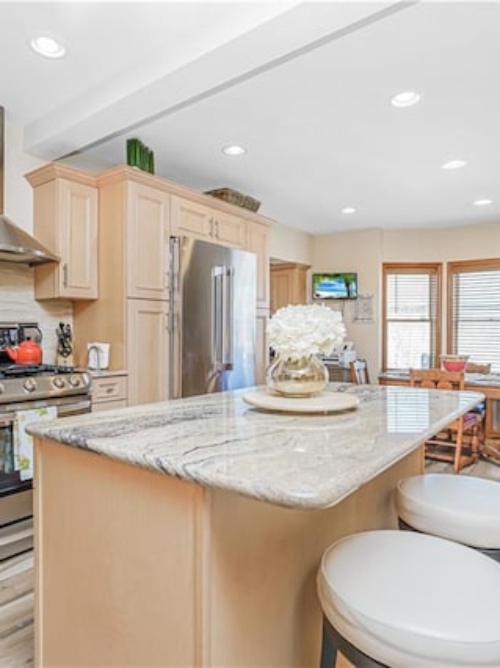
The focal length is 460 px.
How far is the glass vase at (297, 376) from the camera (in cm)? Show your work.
Endpoints: (266, 377), (328, 376)
Actual size ≈ 20.8 cm
Apparent size = √((328 - 266)² + (377 - 376)²) = 62 px
Distance = focal length · actual size / apparent size = 460 · 20.8 / 62 = 154.3 cm
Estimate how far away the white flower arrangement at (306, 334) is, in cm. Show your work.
Endpoints: (266, 330), (346, 330)
Actual size ≈ 26.1 cm
Apparent size = 346 - 266 = 80 px
Distance = focal length · actual size / apparent size = 460 · 26.1 / 80 = 150.1 cm
